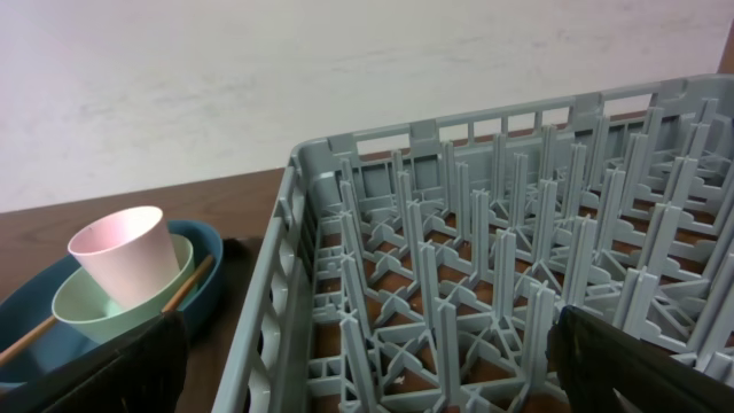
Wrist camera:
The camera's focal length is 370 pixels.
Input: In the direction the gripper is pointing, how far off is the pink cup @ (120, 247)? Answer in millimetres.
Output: 188 millimetres.
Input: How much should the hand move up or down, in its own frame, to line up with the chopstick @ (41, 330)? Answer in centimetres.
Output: Down: 15.0 centimetres.
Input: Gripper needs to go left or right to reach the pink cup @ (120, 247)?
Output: Left.
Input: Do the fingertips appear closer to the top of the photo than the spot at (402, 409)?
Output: Yes.
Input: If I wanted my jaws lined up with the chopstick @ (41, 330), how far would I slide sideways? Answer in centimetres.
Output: Left: 26.7 centimetres.
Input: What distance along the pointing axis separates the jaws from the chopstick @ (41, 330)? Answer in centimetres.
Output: 16.0 centimetres.
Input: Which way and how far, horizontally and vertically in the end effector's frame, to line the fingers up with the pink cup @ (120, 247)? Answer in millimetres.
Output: Left: 200 millimetres, down: 86 millimetres.
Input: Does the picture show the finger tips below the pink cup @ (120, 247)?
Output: Yes.
